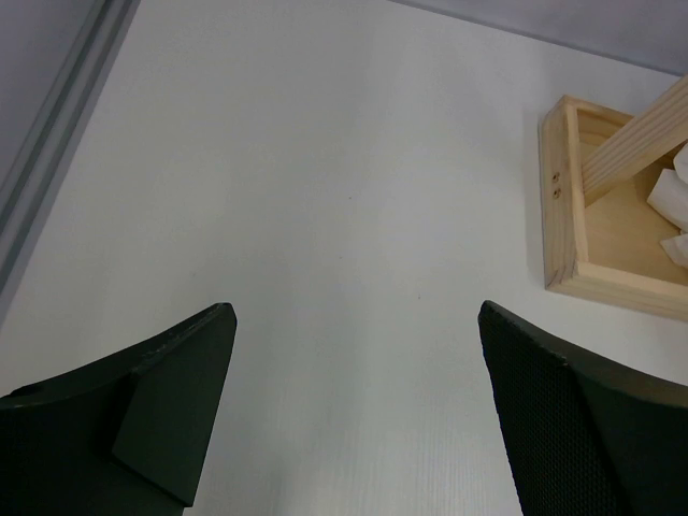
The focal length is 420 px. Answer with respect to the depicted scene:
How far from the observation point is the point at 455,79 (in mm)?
545

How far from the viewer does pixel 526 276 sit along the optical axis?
448mm

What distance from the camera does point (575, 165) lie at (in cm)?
45.7

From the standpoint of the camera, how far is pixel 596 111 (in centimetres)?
49.9

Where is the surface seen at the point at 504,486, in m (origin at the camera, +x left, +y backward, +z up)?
(-0.135, -0.362, -0.198)

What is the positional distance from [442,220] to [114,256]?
323 mm

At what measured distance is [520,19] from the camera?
2.039 feet

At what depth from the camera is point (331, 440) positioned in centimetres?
34.9

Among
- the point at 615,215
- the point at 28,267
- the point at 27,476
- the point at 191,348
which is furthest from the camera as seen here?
the point at 615,215

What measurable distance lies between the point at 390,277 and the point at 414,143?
17.3cm

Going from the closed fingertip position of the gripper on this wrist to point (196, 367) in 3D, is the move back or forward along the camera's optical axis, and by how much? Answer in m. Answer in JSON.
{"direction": "back", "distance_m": 0.034}

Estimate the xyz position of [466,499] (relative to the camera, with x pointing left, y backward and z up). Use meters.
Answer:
(-0.099, -0.352, -0.203)

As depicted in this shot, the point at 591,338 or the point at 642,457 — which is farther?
the point at 591,338

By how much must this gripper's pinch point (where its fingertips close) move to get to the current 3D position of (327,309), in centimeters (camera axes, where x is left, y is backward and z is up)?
(2.2, -24.2, -2.8)

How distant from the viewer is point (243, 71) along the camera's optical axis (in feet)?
1.58

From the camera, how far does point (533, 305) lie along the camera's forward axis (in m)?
0.44

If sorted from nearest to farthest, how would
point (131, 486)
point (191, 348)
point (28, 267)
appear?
point (131, 486) → point (191, 348) → point (28, 267)

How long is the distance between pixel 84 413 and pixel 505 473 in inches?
15.15

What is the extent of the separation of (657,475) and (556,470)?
0.03 meters

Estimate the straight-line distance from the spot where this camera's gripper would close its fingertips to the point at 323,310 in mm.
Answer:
244

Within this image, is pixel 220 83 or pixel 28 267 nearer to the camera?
pixel 28 267

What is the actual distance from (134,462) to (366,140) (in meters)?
0.43

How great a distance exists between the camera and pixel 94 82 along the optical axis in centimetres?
44.4

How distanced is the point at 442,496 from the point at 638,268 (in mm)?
345

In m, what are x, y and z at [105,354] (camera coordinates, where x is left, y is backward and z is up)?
(0.199, -0.341, -0.078)

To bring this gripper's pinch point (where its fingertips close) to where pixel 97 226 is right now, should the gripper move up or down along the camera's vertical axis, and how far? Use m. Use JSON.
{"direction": "up", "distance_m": 0.049}
